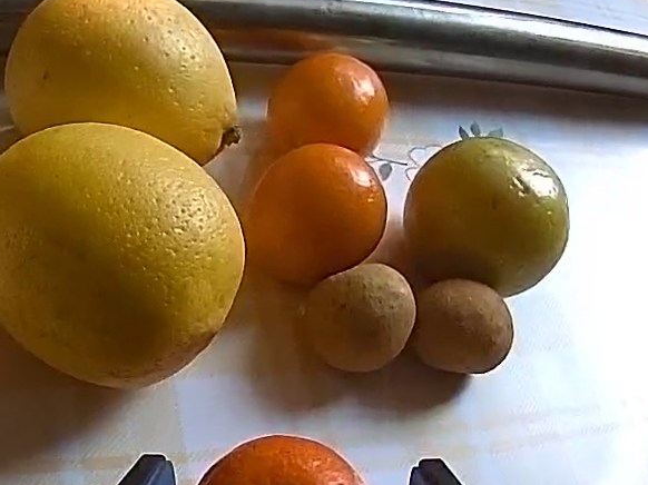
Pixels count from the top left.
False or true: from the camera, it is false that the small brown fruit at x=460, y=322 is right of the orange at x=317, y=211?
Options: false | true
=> false
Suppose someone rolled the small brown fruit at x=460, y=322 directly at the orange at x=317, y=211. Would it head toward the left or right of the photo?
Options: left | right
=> left
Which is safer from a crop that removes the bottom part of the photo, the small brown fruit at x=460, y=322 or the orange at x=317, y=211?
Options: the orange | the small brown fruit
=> the orange
